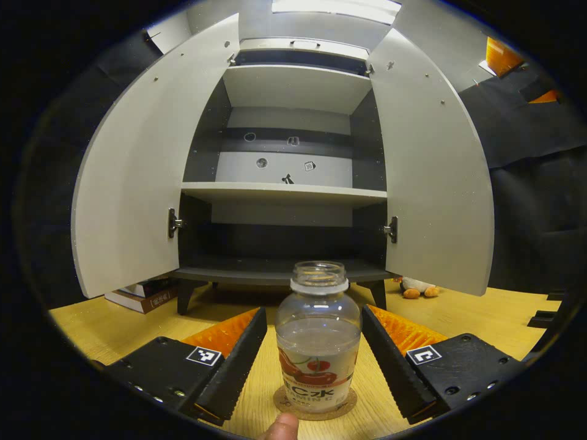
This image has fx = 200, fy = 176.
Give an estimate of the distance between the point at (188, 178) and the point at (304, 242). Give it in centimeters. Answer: 41.9
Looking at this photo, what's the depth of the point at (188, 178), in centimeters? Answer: 40.5
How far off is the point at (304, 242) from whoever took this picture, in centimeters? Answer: 64.3
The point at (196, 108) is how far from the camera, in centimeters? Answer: 32.4
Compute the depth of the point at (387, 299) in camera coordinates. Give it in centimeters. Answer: 49.7
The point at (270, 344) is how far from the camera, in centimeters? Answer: 31.7
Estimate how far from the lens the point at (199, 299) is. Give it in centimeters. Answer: 48.7
